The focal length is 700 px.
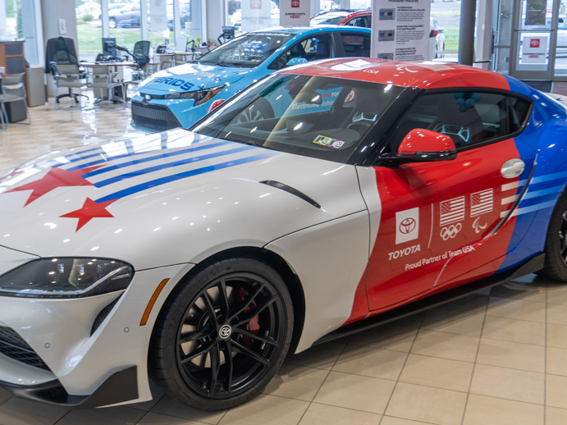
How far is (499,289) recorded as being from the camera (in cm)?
414

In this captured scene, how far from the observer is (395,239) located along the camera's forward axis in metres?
3.03

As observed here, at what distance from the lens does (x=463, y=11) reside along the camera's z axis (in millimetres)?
11663

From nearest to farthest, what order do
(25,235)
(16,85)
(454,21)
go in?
(25,235), (16,85), (454,21)

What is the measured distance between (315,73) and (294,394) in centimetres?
167

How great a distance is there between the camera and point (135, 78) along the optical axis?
16.1 meters

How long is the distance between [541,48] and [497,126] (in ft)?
50.9

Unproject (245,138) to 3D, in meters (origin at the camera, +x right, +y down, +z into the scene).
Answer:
(-0.19, -0.36, 3.39)

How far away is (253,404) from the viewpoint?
2828 mm

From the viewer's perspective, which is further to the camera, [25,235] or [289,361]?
[289,361]

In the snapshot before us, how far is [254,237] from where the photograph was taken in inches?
102

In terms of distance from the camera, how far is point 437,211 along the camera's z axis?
125 inches

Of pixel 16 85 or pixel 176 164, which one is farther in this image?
pixel 16 85

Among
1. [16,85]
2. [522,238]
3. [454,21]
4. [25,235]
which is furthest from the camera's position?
[454,21]

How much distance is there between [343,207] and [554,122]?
1.68m

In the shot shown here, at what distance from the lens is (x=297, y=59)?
825 centimetres

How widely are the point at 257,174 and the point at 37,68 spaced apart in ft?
38.5

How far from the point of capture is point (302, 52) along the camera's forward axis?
27.3 ft

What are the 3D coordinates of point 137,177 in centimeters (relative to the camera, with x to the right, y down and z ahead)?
(-60, -14, 285)

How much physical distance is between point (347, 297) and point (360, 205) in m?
0.39

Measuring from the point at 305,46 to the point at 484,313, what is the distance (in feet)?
17.3

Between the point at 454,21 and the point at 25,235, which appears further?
the point at 454,21

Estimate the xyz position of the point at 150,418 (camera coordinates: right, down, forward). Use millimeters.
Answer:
(-523, 806, 2732)
